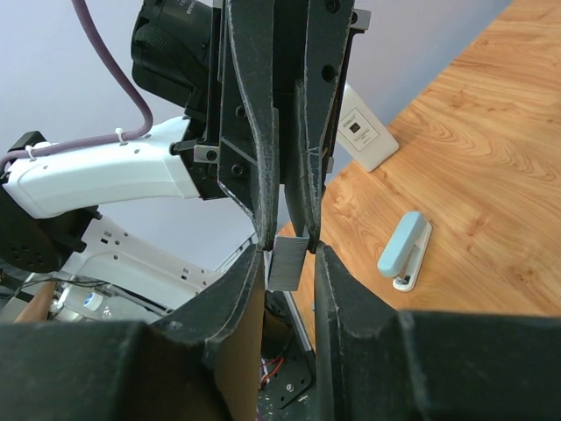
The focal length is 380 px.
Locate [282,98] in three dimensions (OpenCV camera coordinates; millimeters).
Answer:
(1, -49, 163)

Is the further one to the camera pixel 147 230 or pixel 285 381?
pixel 147 230

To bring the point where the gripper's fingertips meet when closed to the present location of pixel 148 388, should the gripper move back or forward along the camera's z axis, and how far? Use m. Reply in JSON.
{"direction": "back", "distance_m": 0.116}

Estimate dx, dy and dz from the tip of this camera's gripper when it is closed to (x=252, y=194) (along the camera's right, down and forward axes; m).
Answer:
(-0.010, -0.025, 0.032)

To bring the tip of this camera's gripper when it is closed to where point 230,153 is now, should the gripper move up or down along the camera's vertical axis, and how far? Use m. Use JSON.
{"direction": "up", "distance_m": 0.046}

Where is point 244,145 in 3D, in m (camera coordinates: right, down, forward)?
(-0.017, -0.032, 0.186)

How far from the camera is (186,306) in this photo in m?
0.09

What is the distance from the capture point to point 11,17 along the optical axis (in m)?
0.57

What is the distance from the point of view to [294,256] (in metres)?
0.14

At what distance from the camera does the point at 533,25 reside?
1.982 feet

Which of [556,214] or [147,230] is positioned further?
[147,230]

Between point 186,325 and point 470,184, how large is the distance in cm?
53.4

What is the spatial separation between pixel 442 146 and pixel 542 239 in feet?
0.78

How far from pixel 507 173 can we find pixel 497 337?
1.763 feet

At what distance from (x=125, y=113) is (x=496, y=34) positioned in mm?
678

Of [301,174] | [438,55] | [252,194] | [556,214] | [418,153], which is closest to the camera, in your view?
[301,174]

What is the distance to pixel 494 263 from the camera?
0.43 metres

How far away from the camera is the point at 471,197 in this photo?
50.6 centimetres

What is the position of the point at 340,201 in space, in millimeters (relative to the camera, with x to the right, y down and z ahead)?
(113, -17, 709)

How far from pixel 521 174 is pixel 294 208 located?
0.44 m

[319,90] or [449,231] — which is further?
[449,231]

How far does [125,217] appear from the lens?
0.78m

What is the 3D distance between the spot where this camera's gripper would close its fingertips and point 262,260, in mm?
27

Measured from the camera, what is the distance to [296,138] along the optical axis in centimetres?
15.3

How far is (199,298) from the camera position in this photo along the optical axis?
3.60 inches

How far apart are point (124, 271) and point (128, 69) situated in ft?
1.24

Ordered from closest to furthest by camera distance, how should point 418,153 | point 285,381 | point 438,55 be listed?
point 285,381
point 418,153
point 438,55
